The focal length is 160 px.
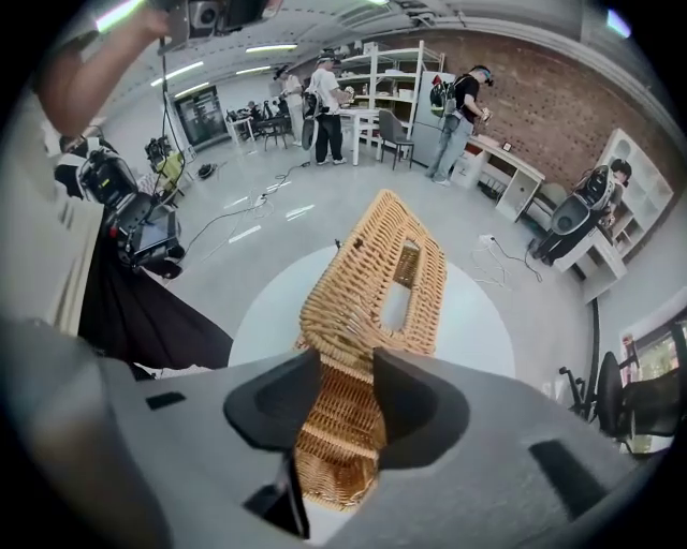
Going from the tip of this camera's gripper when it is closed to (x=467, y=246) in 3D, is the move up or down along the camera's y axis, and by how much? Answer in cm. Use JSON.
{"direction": "up", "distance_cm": 29.5}

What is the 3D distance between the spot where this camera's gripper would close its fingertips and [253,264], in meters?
1.312

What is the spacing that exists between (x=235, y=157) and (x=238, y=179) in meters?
1.894

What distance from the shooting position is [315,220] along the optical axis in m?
1.477

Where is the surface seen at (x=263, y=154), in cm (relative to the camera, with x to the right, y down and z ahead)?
(-176.0, -256.7, 287.1)

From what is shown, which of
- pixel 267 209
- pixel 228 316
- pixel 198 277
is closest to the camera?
pixel 228 316

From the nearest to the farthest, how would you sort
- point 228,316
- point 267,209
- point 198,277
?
1. point 228,316
2. point 198,277
3. point 267,209

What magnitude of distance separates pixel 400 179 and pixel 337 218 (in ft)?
4.119

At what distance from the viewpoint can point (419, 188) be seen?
1880 millimetres

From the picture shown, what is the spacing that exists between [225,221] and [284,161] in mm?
1730

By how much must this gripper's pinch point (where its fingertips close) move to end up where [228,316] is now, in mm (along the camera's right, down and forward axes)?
(-794, 260, 851)

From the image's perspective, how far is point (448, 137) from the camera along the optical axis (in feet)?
5.078

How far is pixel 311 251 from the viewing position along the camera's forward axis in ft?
4.133

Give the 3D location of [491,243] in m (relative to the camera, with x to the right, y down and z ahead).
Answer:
(1.517, -0.287, 1.312)

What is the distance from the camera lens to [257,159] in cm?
271.6

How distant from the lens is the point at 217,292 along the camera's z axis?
1.059 meters

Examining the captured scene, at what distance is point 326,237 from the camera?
1346 millimetres

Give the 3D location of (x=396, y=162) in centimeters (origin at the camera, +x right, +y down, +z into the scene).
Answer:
(91.1, -189.1, 240.5)

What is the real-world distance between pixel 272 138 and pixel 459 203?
17.074ft

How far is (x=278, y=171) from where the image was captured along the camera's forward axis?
2221 mm

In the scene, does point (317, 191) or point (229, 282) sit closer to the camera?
point (229, 282)

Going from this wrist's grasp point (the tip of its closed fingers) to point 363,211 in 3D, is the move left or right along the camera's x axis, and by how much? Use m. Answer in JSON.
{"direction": "right", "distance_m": 0.203}

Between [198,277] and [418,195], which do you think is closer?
[198,277]

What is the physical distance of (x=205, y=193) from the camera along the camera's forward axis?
2.018 metres

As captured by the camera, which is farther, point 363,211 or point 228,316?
point 363,211

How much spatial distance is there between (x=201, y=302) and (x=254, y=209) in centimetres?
113.2

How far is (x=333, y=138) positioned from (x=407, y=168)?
4.089 ft
